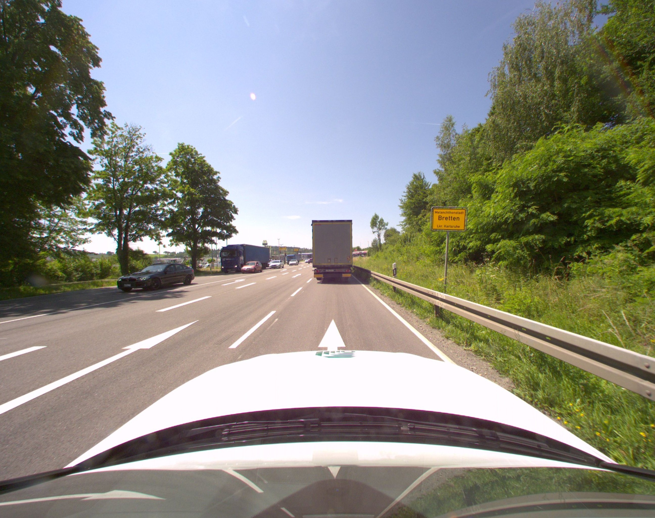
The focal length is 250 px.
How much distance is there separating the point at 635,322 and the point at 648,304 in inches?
22.9

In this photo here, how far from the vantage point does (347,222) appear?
15.3m

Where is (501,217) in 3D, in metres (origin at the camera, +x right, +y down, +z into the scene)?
(5.52, -1.30, 7.99)

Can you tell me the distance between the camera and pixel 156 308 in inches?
318

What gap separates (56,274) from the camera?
23.8 meters

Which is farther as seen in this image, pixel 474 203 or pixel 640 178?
pixel 474 203

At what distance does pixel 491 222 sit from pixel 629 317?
5.36 meters

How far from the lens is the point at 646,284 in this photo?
195 inches

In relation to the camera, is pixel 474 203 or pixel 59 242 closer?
pixel 474 203

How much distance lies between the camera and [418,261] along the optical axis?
19.2 metres

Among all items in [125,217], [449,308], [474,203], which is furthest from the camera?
[125,217]

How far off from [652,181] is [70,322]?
1414cm

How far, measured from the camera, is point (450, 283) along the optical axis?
1089cm

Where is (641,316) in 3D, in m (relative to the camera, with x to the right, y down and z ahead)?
(5.35, 1.01, 4.23)

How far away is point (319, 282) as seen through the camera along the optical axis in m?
15.7

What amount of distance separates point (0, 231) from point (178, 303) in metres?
13.7

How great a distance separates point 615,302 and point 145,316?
11040mm

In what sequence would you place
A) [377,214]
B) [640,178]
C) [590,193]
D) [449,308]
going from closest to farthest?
1. [449,308]
2. [640,178]
3. [590,193]
4. [377,214]

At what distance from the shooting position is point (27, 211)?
15245 mm

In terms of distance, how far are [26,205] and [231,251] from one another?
2011cm

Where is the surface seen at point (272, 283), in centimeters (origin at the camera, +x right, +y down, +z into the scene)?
(-387, 166, 1584)

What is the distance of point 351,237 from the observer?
15415 mm

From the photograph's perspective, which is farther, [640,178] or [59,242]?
[59,242]
